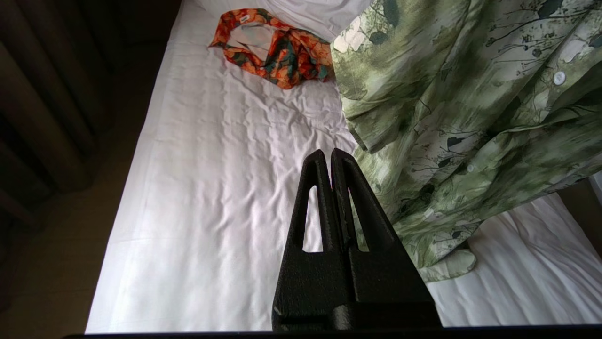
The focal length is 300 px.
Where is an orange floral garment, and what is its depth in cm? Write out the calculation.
Position in the image: (297, 61)
Edges: (260, 75), (286, 23)
Apparent span = √((286 − 260)² + (75 − 23)²) = 58 px
True span ≈ 20.2 cm
Depth = focal length × true span / apparent span = 300 × 20.2 / 58 = 104.5 cm
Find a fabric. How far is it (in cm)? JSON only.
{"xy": [233, 130], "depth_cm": 87.5}
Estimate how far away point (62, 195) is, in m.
1.365
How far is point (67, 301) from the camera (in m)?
1.091
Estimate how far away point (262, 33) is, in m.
1.044
